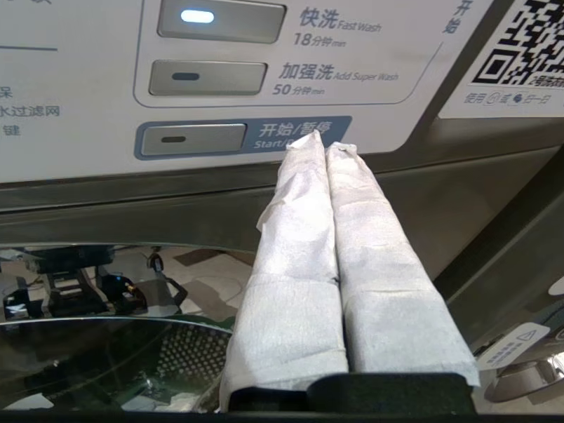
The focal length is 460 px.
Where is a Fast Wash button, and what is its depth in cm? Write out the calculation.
Pixel: (220, 19)
Endpoints: (160, 14), (280, 27)
Apparent span = √((280 − 160)² + (27 − 14)²) = 121 px
Physical span ≈ 2.8 cm
Distance from the camera = focal length × physical span ÷ apparent span = 460 × 2.8 ÷ 121 = 10.6 cm
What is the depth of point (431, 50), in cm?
13.3
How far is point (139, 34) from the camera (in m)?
0.094
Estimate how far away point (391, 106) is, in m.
0.146
